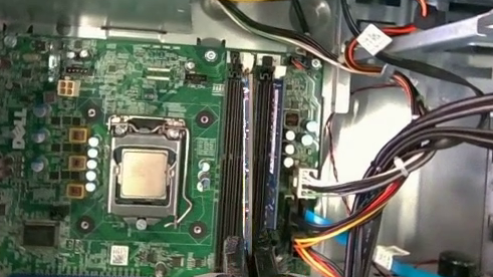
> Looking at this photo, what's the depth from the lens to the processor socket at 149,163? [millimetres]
Close to 261 millimetres.
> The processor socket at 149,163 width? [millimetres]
That'd be about 49 millimetres.
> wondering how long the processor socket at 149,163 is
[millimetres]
About 69 millimetres.
